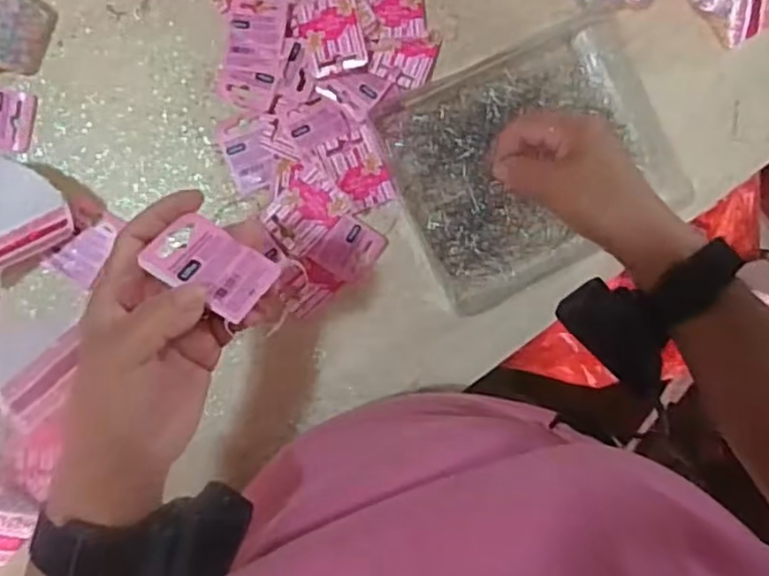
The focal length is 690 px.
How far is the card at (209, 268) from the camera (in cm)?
35.2
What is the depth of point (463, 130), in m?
0.55
